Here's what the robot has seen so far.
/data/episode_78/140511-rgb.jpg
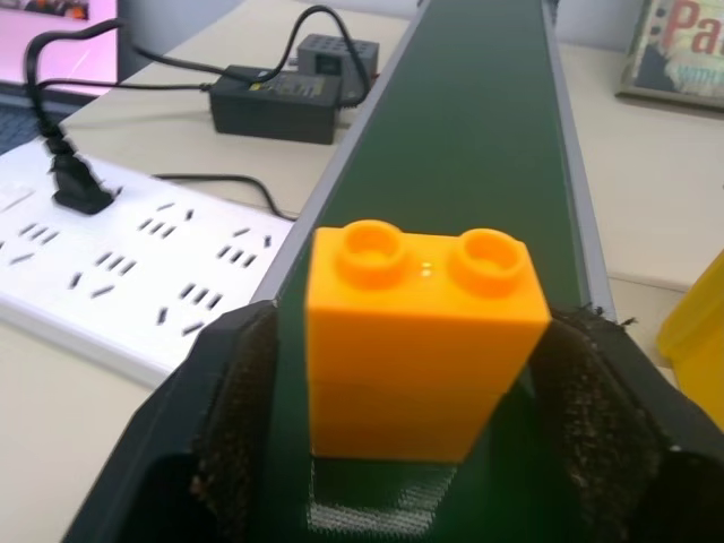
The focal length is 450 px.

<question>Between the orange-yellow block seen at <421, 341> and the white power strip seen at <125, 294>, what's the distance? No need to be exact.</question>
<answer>6 inches.</answer>
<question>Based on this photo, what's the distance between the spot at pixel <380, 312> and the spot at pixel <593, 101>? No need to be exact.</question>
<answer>17 inches.</answer>
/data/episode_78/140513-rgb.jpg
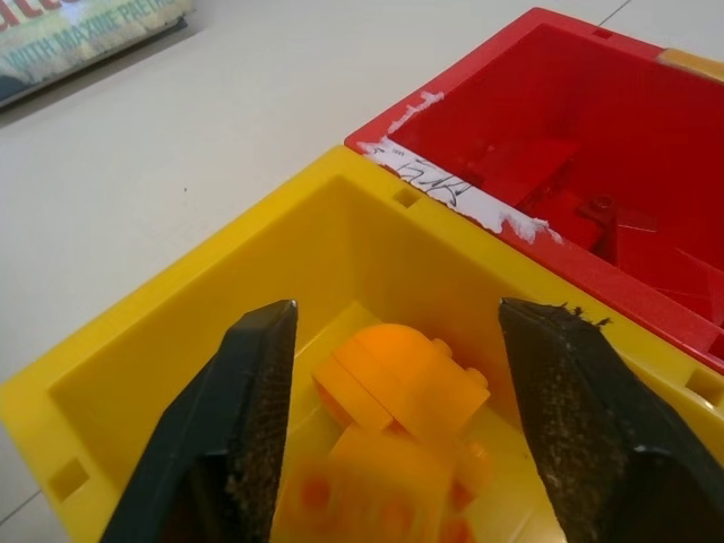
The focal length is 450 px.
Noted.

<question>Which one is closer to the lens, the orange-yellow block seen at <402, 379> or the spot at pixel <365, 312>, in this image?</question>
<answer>The orange-yellow block seen at <402, 379>.</answer>
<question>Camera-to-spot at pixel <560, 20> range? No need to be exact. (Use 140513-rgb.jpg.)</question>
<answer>7 inches.</answer>
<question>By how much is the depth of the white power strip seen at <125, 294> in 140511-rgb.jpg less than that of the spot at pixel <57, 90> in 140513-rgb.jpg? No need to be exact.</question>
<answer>6 inches.</answer>
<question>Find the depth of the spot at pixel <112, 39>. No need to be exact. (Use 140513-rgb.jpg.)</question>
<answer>12 inches.</answer>
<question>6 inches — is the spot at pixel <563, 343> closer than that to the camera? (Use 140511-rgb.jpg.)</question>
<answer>Yep.</answer>
